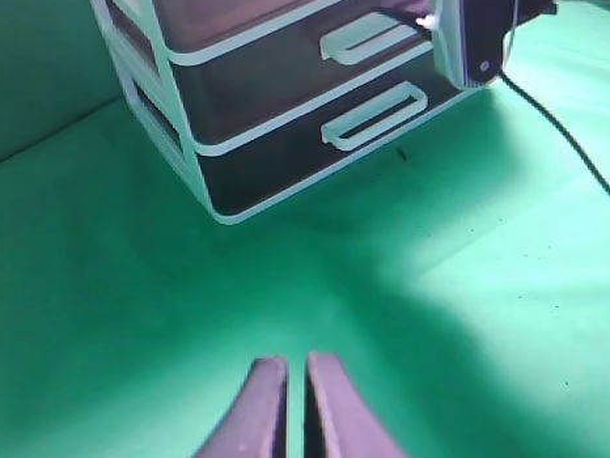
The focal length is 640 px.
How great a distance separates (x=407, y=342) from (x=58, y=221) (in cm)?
35.8

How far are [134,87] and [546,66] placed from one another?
1.483 feet

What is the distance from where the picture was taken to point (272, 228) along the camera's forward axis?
24.12 inches

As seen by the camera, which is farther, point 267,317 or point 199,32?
point 267,317

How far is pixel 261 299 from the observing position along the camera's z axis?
56.3 centimetres

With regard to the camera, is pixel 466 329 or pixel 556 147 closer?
pixel 466 329

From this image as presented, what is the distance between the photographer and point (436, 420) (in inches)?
19.08

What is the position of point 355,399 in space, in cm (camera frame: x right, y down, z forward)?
(0.8, 2.6, 9.9)

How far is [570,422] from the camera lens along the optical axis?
18.80 inches

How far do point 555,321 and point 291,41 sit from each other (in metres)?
0.311

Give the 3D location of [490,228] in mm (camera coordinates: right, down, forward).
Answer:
(169, -1, 594)

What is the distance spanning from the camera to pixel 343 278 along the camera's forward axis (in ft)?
1.873

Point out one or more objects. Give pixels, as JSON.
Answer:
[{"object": "black cable", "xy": [609, 190]}]

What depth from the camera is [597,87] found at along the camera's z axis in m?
0.699

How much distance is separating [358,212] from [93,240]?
256 mm

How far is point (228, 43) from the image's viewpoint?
48.1 cm

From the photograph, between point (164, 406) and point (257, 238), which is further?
point (257, 238)

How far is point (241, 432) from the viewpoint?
0.088 metres
